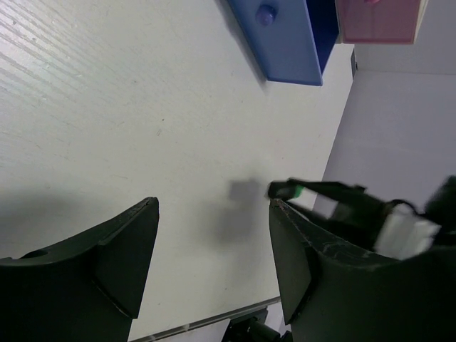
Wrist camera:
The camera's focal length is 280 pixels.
Test item: indicate whether the pink drawer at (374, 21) is located left or right of the gripper.
Answer: To bring the tool in line with the pink drawer, nudge it right.
After a 50 cm push forward along its pointing axis, is the end effector still shy of the pink drawer? True or false?
Answer: False
